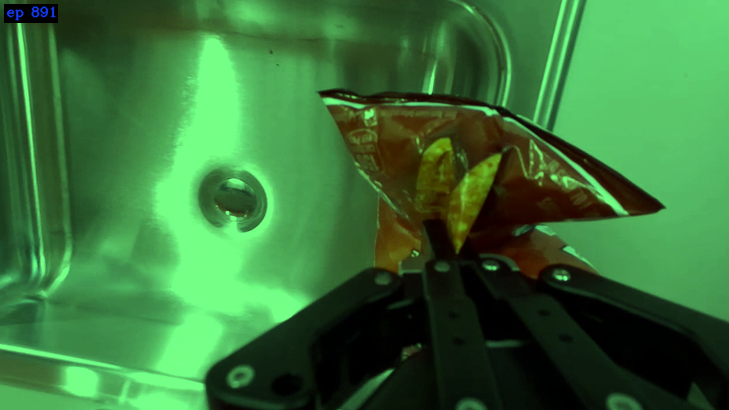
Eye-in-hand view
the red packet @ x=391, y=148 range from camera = 6.3 in
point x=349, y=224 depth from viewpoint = 13.1 in
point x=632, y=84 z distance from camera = 9.3 in
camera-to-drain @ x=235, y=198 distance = 13.6 in
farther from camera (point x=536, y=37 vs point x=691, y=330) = Point x=536, y=37
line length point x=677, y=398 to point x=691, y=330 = 0.9 in
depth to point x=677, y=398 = 3.2 in
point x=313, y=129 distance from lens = 12.7 in
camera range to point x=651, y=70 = 9.2 in
